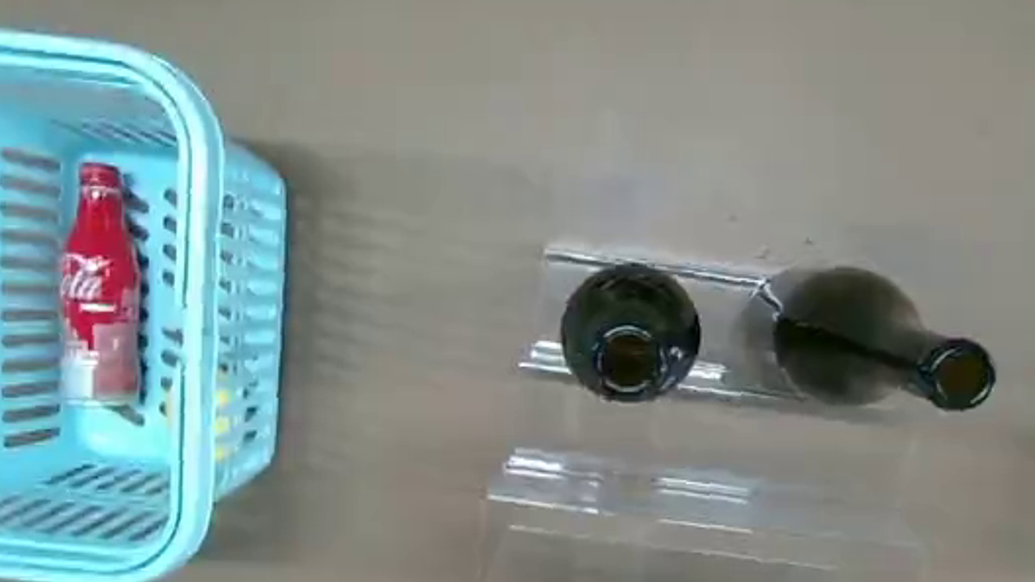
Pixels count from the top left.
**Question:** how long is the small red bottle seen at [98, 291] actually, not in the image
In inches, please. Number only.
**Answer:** 7.3

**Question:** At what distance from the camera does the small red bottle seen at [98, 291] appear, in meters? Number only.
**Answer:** 0.574

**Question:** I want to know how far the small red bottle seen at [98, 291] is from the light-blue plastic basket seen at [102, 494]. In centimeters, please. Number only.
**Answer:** 15.5

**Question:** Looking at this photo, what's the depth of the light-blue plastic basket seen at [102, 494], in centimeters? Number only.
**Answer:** 56.4

